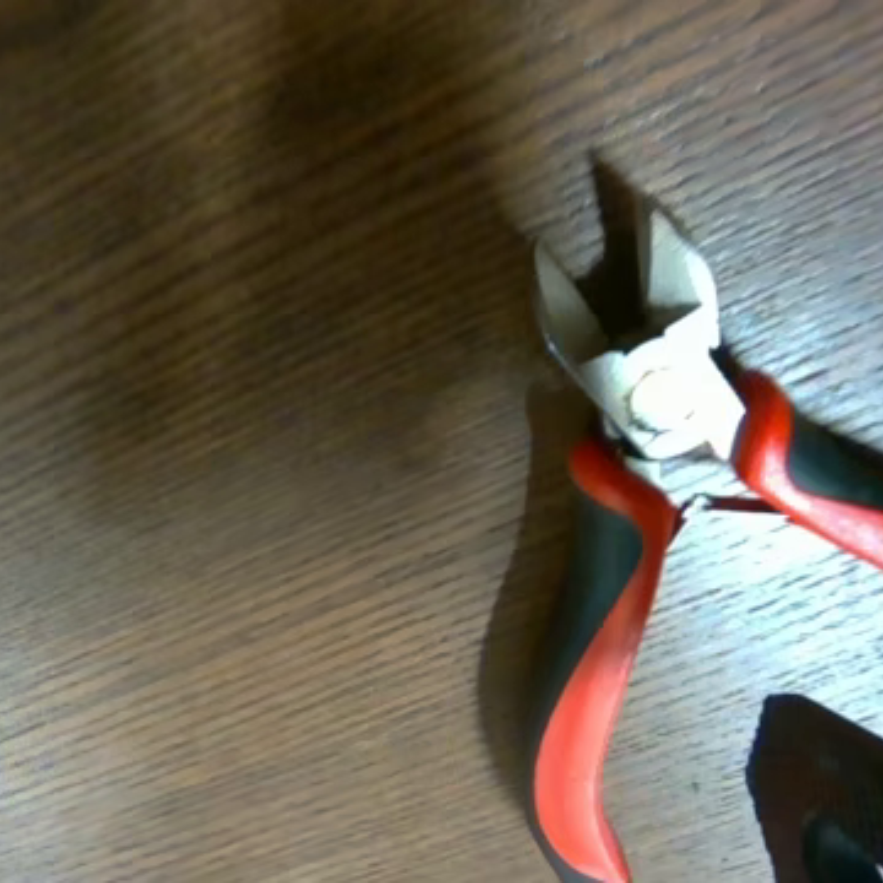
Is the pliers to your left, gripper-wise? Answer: Nope
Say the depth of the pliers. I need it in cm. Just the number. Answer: 8.9
